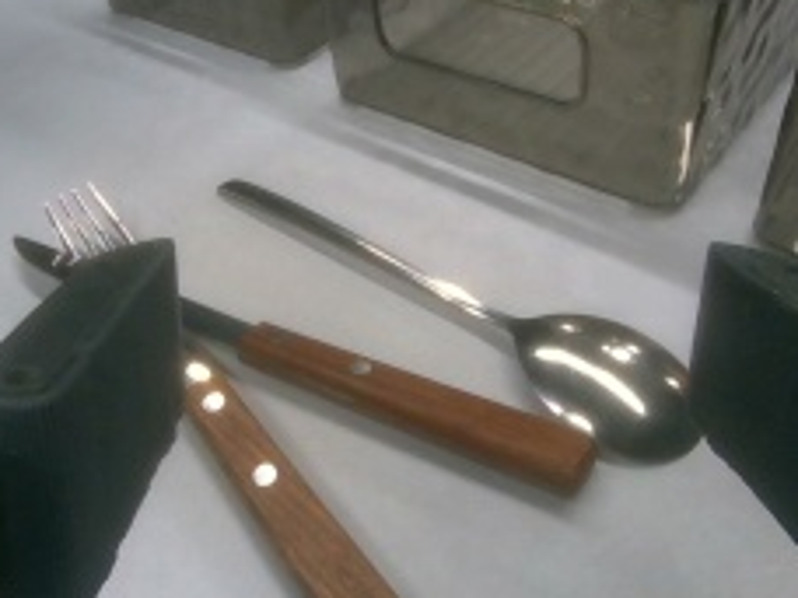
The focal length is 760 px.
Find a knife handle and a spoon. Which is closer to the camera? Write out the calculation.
Knife handle: at (519, 442), depth ≈ 17.9 cm
Spoon: at (607, 379), depth ≈ 20.4 cm
Depths: 17.9 < 20.4
Closer: knife handle
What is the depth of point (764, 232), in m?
0.226
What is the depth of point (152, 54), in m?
0.381
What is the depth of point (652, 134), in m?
0.229
